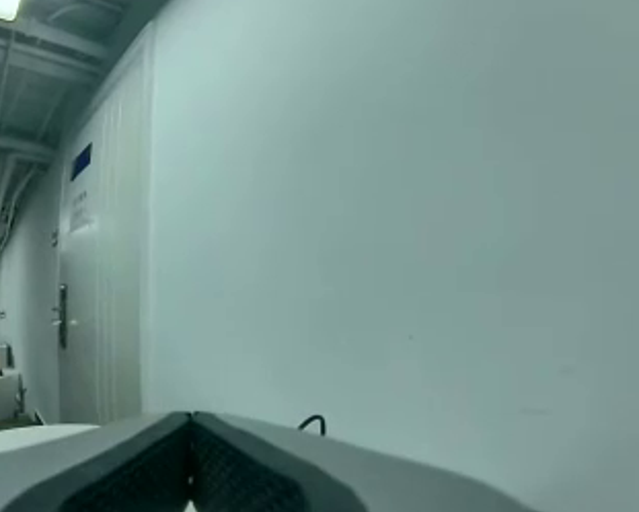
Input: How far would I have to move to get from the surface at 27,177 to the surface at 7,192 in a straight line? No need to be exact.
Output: Around 42 centimetres.
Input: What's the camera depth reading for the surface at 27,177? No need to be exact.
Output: Around 155 centimetres.
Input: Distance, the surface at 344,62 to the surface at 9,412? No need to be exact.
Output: Around 341 centimetres.
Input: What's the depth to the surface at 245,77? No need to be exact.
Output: Around 60 centimetres.
